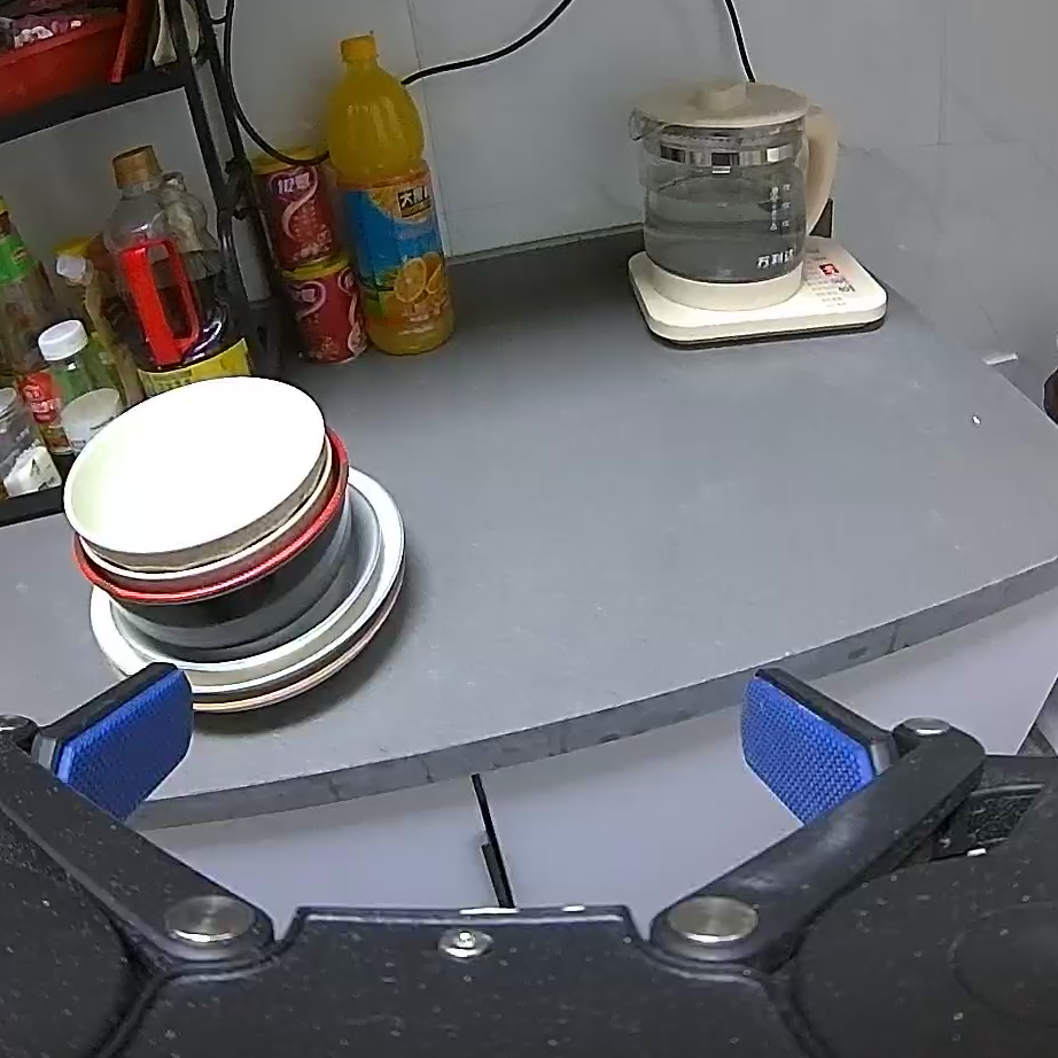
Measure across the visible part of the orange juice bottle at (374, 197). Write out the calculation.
Real size ≈ 7.5 cm
Edge pixels: (342, 204), (430, 185)
Size in pixels = √((430 − 342)² + (204 − 185)²) = 90 px
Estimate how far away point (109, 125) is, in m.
0.660
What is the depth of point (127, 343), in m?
0.649
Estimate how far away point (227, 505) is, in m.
0.411
